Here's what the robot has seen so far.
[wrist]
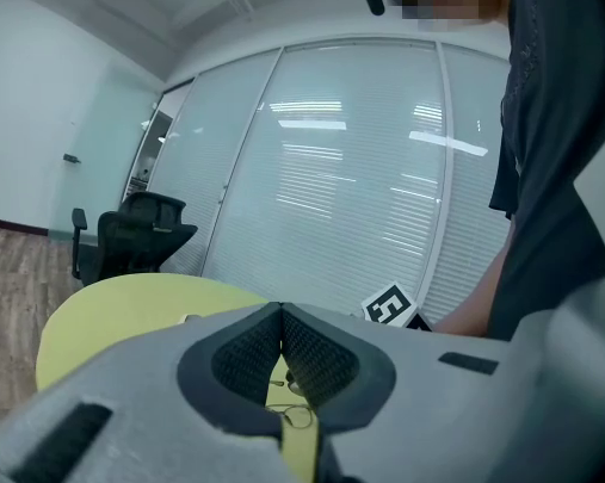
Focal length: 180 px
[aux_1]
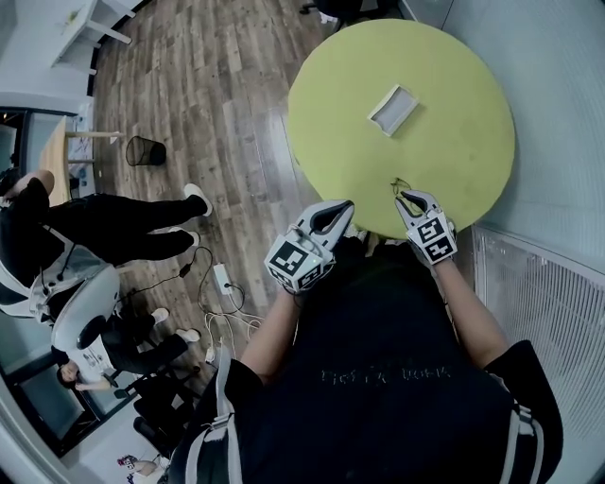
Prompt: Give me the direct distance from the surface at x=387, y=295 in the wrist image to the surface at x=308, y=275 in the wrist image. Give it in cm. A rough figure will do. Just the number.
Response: 59

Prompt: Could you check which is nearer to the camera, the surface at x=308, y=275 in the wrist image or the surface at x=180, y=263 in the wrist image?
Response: surface at x=308, y=275 in the wrist image

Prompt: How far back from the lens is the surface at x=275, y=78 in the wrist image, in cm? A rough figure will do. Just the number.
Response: 94

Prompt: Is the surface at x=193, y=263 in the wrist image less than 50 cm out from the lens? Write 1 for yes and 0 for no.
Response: 0

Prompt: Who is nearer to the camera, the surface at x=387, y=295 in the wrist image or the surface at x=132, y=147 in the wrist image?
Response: surface at x=387, y=295 in the wrist image

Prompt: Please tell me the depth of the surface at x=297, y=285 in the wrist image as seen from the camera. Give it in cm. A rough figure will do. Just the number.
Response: 84

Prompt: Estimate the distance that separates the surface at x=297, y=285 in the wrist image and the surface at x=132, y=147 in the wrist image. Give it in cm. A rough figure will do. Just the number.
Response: 277

